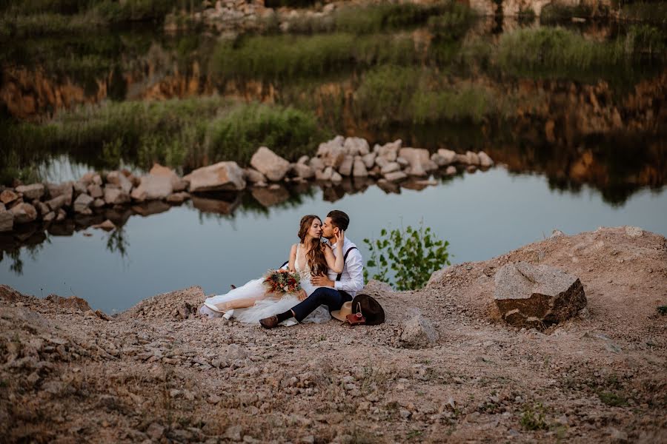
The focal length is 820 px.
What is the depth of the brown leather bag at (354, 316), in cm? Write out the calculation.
Edge pixels: (358, 304), (358, 325)
Real span ≈ 21.9 cm
Span in pixels = 325 − 304 = 21 px
Distance = focal length × real span ÷ span in pixels = 820 × 21.9 ÷ 21 = 855.1 cm
